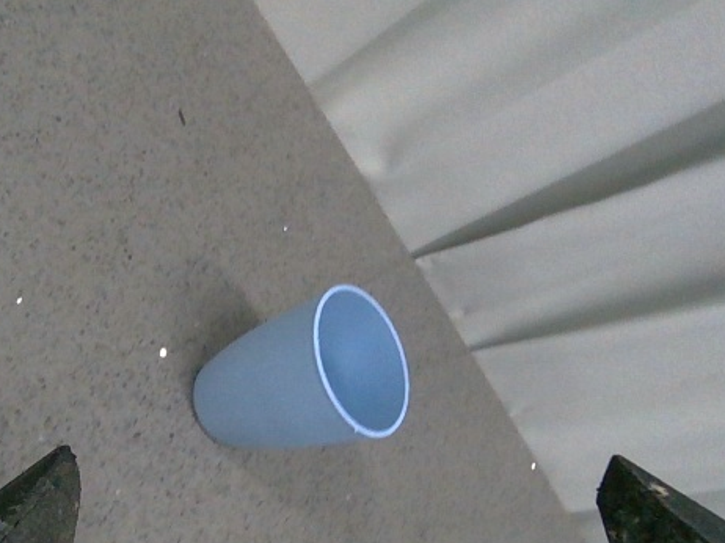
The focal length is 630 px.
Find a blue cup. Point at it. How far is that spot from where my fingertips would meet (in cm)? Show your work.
Where the fingertips would meet: at (341, 473), depth ≈ 10.2 cm
Blue cup: at (265, 389), depth ≈ 31.1 cm
Ahead = object depth − fingertip depth = 31.1 − 10.2 = 20.9 cm
Right of the fingertips ≈ -1.6 cm
Down from the fingertips ≈ -0.4 cm
Total distance = √(ahead² + right² + down²) = √(20.9² + (-1.6)² + (-0.4)²) = 21.0 cm
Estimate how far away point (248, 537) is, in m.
0.368
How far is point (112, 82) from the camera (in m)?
0.385
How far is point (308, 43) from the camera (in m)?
0.555
